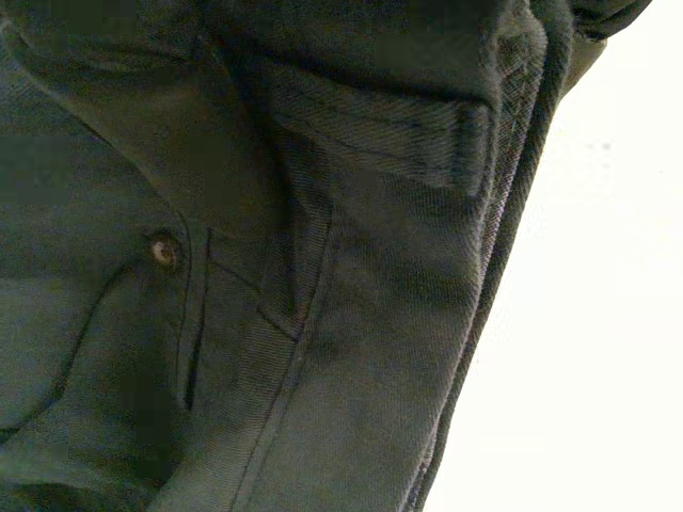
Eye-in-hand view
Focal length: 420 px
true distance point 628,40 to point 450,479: 25 inches.
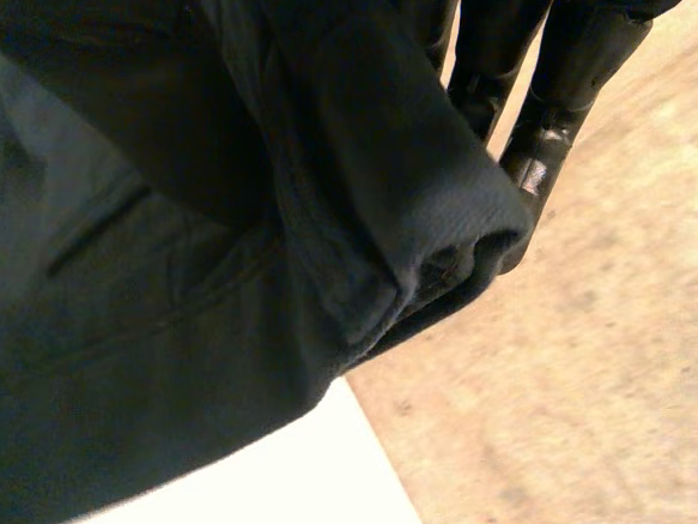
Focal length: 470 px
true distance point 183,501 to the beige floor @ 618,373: 22 inches.
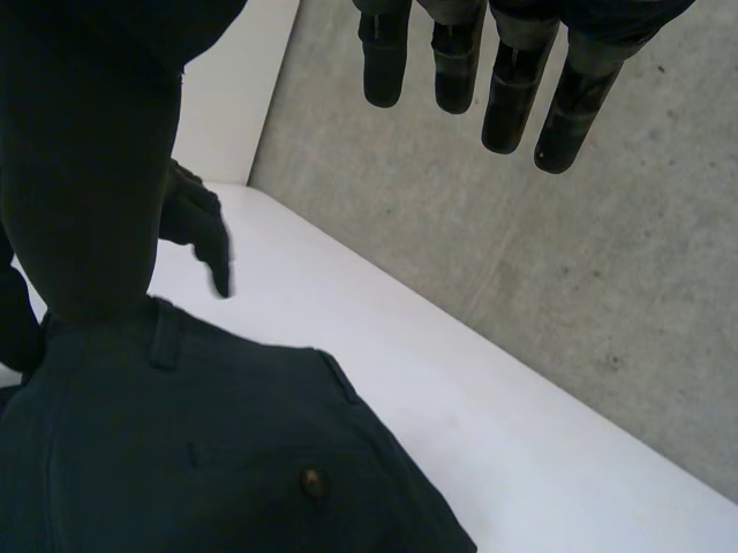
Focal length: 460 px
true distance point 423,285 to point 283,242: 10 inches.
